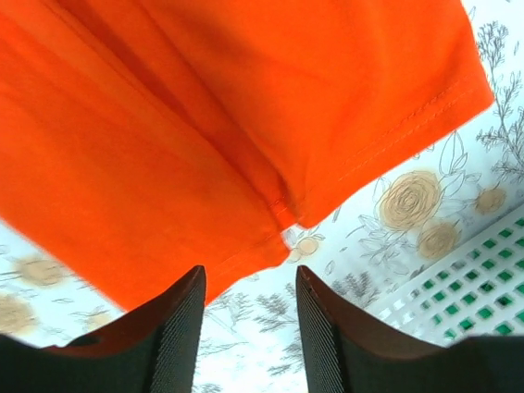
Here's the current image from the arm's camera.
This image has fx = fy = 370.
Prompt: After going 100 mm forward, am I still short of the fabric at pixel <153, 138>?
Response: no

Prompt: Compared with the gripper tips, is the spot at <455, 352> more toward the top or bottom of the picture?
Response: bottom

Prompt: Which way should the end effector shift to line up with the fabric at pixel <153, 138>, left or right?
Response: left

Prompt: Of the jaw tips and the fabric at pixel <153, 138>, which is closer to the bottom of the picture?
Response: the jaw tips

